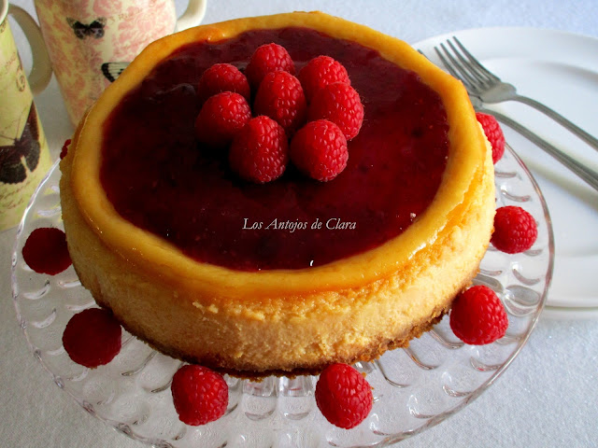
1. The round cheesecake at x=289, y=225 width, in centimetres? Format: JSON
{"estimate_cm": 18.7}
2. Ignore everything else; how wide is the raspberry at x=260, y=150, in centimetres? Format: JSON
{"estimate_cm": 2.5}
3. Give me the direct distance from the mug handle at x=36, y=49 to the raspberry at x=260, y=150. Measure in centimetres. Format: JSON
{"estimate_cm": 22.5}
